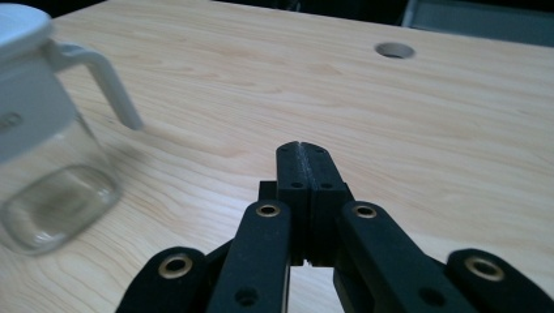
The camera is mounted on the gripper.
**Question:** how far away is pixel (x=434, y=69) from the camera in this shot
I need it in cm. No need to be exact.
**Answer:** 33 cm

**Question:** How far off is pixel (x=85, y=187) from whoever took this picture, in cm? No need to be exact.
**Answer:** 19 cm

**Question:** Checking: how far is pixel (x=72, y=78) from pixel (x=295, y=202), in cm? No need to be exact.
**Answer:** 37 cm

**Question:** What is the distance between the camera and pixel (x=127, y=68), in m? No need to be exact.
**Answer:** 0.35 m

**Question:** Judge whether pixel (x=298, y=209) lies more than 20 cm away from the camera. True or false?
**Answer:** False

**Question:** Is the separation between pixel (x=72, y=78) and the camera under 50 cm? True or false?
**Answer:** True

